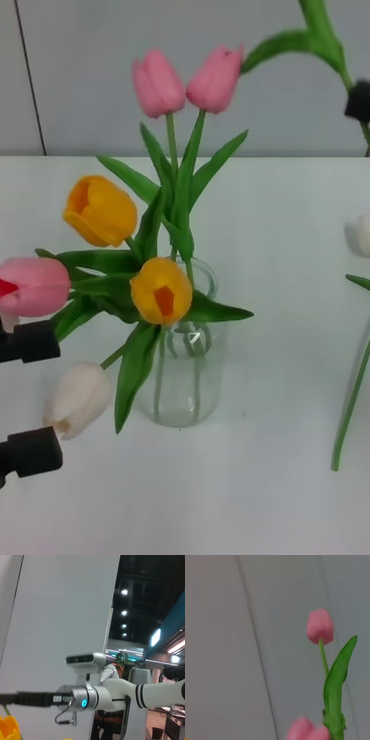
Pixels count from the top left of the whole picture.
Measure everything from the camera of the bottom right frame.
Along the camera's viewing axis, the spot at pixel (250, 620) is 84 centimetres out.
The distance from the camera to the spot at pixel (210, 671) comes out to 77 centimetres.
Going straight from the spot at pixel (210, 675) to the spot at pixel (250, 620) covers 23 centimetres.
From the look of it, the spot at pixel (195, 642) is 76 centimetres from the camera.
Taking depth into account, the spot at pixel (210, 671) and the spot at pixel (224, 728) are 19 centimetres apart.
